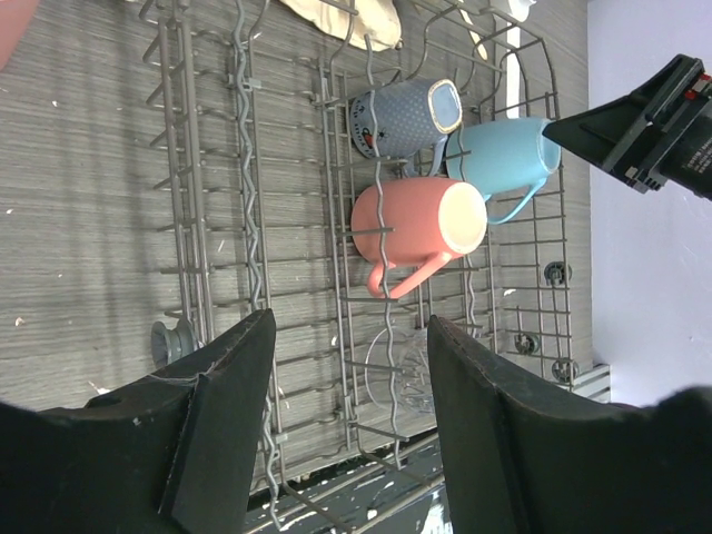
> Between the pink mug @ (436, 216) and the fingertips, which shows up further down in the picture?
the fingertips
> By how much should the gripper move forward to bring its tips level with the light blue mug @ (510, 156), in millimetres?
~297 mm
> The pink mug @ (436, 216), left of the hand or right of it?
right
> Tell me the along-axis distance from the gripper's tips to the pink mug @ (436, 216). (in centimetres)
~16.3 cm
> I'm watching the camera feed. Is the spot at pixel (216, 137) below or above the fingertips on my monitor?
above
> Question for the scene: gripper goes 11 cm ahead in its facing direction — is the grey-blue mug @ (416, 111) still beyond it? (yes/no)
yes
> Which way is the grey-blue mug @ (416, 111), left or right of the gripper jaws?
right
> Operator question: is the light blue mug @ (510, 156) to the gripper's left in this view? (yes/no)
no
